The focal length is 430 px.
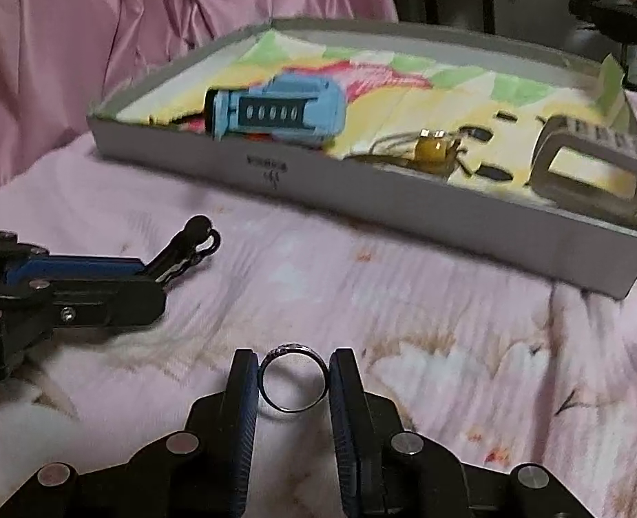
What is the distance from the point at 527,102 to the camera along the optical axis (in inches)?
11.29

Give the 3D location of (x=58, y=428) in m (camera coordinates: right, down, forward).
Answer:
(-0.084, 0.056, 0.111)

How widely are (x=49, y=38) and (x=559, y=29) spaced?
2.01 metres

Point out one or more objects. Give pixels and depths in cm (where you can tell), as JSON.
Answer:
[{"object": "grey shallow box", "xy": [423, 218], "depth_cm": 18.0}, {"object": "clip", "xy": [192, 242], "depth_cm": 15.6}, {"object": "silver ring", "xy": [293, 386]}, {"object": "blue watch", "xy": [278, 114], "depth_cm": 21.0}]

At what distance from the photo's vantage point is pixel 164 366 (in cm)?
13.8

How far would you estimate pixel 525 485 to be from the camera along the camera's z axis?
6.6 centimetres

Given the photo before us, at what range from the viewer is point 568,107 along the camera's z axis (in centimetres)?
27.9

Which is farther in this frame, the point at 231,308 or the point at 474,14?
the point at 474,14

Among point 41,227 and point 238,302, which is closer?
point 238,302

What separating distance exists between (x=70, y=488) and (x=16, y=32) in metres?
0.52

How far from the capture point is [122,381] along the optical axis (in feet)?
0.43

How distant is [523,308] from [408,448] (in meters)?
0.10

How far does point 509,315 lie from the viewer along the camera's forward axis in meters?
0.15

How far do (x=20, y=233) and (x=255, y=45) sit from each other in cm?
30.8

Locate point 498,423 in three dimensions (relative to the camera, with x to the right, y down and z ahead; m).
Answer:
(0.057, 0.052, 0.118)

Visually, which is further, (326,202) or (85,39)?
(85,39)

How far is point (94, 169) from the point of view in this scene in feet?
0.87

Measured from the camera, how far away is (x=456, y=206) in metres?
0.17
